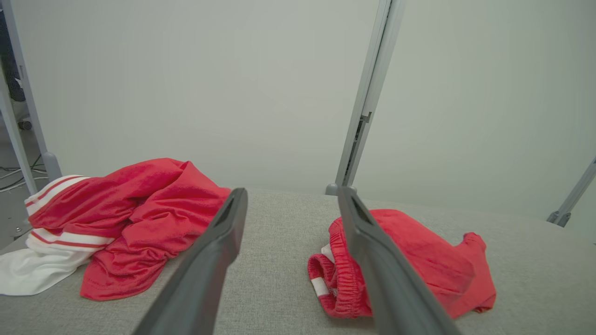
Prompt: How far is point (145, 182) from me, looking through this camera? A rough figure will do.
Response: Approx. 260 millimeters

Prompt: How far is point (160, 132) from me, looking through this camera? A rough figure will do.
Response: Approx. 691 millimeters

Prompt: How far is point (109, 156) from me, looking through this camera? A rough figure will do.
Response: Approx. 712 millimeters

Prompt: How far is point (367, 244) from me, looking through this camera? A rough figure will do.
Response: Approx. 74 millimeters

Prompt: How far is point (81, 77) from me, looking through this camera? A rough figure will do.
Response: Approx. 607 millimeters

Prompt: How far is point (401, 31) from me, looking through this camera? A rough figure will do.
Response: Approx. 613 millimeters

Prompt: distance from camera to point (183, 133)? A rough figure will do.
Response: Approx. 696 millimeters

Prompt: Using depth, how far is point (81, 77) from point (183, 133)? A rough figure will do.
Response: Approx. 305 millimeters

